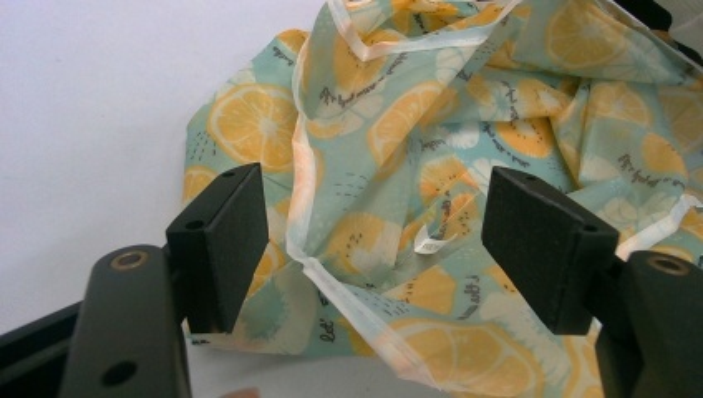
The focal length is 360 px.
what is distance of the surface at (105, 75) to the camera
approximately 0.183 metres
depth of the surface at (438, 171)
approximately 0.189 metres
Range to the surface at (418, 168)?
approximately 0.183 metres
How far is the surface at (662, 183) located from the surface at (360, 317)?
approximately 0.189 metres
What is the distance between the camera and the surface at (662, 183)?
approximately 0.190 metres
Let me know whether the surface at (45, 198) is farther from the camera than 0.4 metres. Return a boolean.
false
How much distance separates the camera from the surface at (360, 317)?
approximately 0.103 metres
